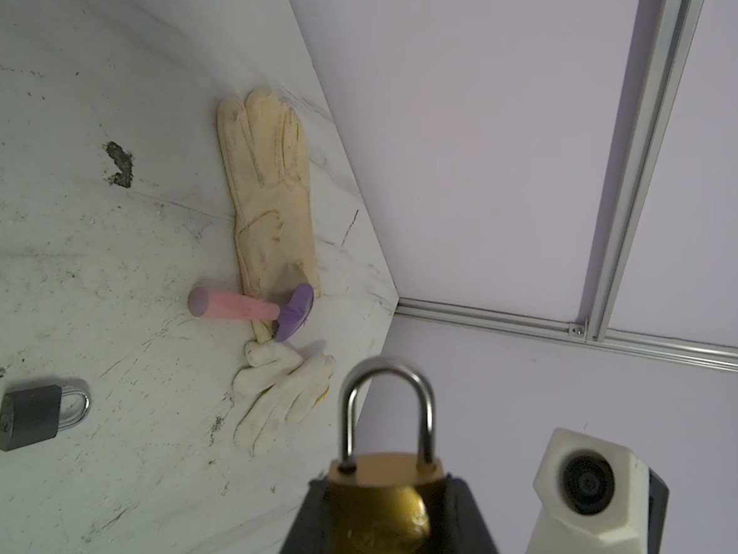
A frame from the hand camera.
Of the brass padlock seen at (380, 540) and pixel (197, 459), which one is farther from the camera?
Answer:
pixel (197, 459)
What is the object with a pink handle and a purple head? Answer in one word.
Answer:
Hammer
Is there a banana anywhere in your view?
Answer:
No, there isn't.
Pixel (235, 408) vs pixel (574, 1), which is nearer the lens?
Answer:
pixel (574, 1)
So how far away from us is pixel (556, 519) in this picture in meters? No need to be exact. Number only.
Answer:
0.16
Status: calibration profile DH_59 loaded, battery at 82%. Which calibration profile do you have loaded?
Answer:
DH_59
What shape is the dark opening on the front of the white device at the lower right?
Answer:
Round
